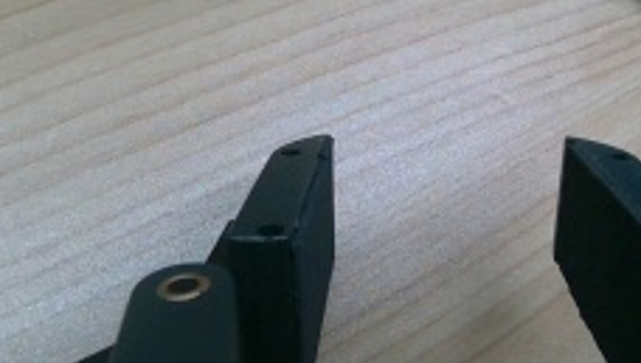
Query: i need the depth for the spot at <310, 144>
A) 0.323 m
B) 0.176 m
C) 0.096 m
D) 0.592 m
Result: C
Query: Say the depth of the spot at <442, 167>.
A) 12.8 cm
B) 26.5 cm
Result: A
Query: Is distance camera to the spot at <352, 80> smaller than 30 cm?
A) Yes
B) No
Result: A
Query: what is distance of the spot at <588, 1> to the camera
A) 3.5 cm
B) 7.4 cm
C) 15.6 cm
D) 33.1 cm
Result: C
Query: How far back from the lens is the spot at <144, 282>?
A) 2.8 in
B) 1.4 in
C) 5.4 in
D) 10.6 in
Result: A
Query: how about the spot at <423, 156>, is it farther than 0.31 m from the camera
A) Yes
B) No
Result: B
